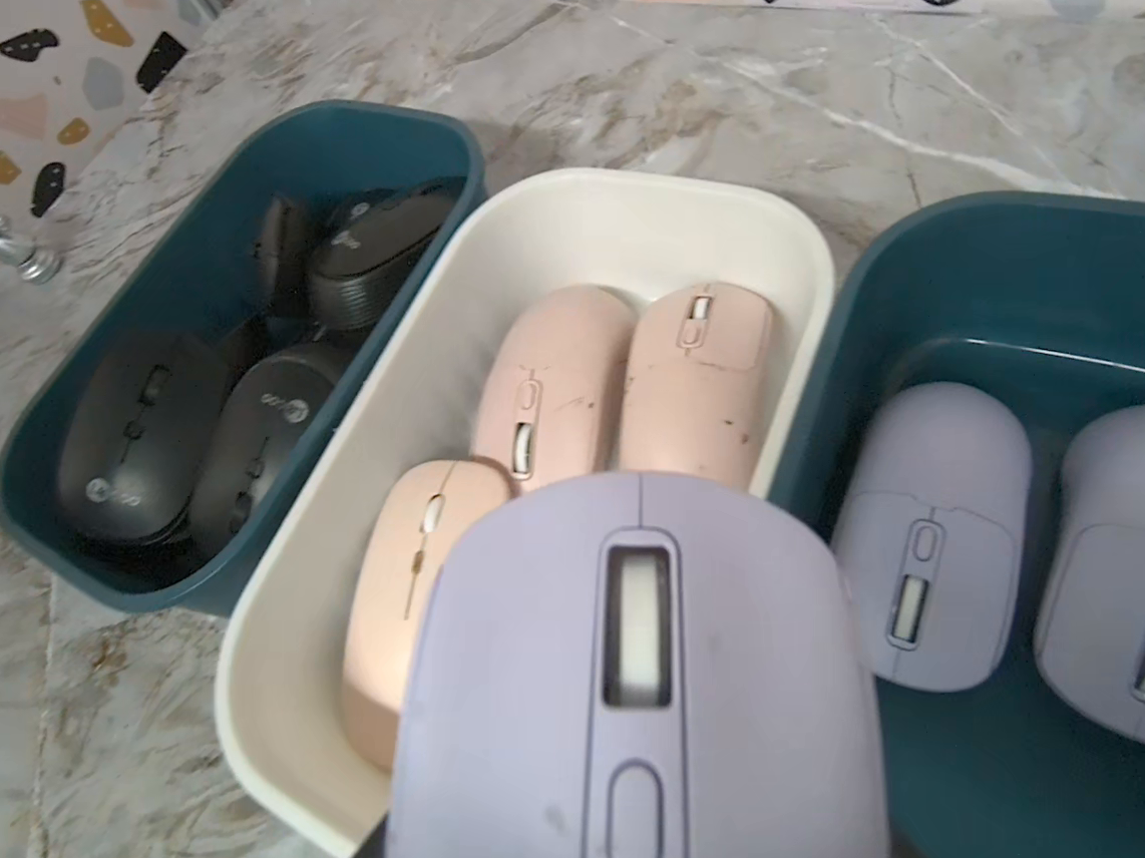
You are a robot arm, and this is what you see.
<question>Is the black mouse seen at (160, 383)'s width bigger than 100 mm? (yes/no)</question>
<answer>no</answer>
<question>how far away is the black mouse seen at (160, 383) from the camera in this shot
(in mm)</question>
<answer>The camera is 287 mm from the black mouse seen at (160, 383).</answer>
